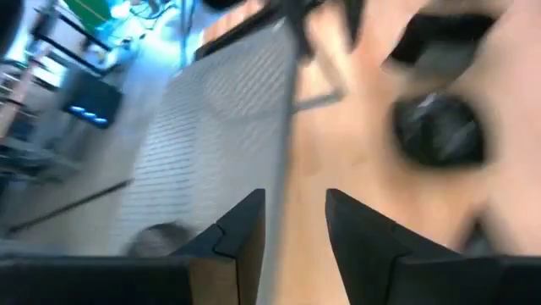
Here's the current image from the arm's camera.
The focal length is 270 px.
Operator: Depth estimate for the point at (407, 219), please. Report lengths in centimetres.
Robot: 26.7 centimetres
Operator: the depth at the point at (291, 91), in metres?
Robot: 0.240 metres
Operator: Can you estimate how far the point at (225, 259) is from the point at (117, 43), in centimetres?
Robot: 472.4 centimetres
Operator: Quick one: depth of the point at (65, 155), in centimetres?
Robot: 317.2 centimetres
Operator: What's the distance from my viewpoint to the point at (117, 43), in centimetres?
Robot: 390.1 centimetres
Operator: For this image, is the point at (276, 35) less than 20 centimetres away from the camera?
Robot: no
